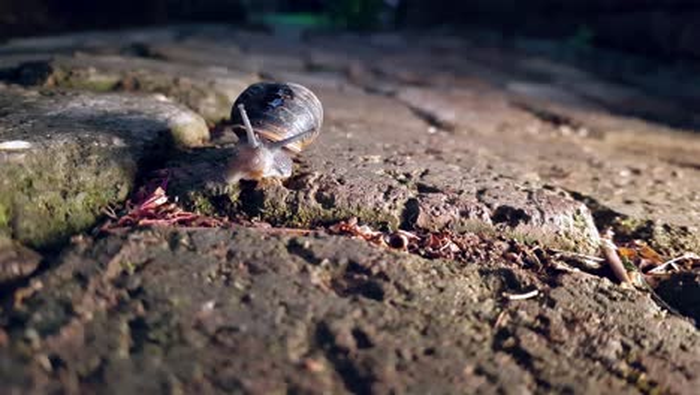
1. Quick check: how far is the thin stick @ [613, 259] from pixel [169, 285]? Measure in cm. Number only.
12.3
2. From pixel [26, 294], how far is pixel [39, 292]? Measure in cm. Number only.
0.3
3. I want to know how far the thin stick @ [613, 259] is from the camera. Measure in cm. Number only.
30.4
